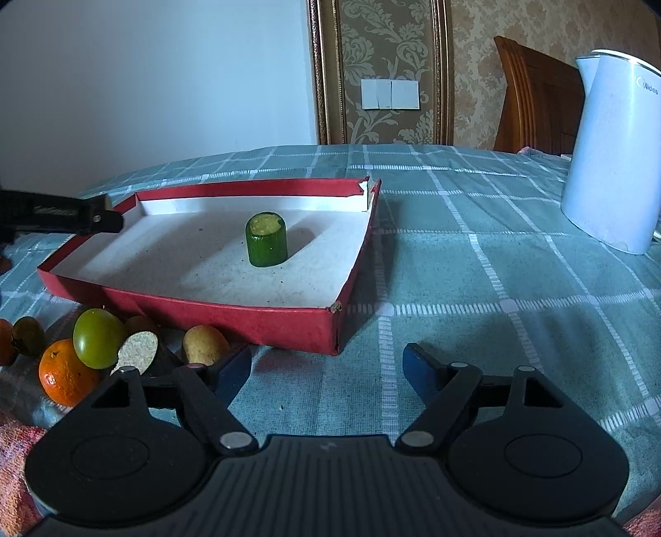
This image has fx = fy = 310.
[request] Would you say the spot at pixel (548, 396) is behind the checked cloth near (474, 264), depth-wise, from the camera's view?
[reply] no
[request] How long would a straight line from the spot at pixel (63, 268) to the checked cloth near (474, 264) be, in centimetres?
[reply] My estimate is 41.7 centimetres.
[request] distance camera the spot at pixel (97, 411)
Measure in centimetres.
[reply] It's roughly 5.5 centimetres from the lens.
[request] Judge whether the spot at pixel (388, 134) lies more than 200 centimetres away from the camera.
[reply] no
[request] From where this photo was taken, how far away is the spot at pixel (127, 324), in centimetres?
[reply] Approximately 16.0 centimetres.
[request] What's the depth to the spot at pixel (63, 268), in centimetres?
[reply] Looks like 25.1 centimetres.
